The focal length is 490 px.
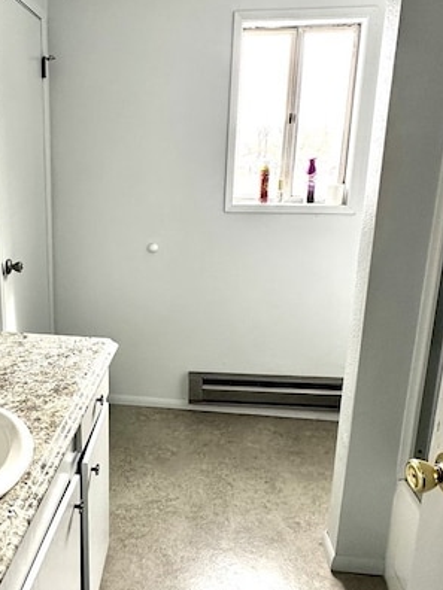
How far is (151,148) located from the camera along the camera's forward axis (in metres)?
2.52

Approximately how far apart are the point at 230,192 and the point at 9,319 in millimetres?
1291

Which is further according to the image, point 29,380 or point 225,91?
point 225,91

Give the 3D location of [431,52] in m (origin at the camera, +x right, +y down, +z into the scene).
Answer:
(0.57, -0.69, 1.49)

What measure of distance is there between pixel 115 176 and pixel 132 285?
60cm

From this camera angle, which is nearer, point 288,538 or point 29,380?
point 29,380

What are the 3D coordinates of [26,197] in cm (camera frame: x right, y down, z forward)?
(-92, -46, 213)

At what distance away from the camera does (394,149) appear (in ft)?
5.08

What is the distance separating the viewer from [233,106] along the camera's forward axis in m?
2.50

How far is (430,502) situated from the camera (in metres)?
0.88

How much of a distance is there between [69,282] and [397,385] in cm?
174

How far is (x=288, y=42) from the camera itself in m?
2.56

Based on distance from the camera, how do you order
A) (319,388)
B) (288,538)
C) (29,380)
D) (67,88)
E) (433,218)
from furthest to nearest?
1. (319,388)
2. (67,88)
3. (288,538)
4. (433,218)
5. (29,380)

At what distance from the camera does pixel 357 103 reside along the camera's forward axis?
101 inches

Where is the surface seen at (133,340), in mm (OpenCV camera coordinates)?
(-528, 254, 2769)

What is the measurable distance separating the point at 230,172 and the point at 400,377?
1346 millimetres

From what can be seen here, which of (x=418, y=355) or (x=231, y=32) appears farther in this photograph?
(x=231, y=32)

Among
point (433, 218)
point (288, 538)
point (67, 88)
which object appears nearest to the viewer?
point (433, 218)

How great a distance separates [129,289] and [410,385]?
152 cm

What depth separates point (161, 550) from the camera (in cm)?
182

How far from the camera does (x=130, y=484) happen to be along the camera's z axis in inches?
85.0

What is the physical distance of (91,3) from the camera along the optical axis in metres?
2.33

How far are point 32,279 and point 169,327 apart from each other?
2.72 feet
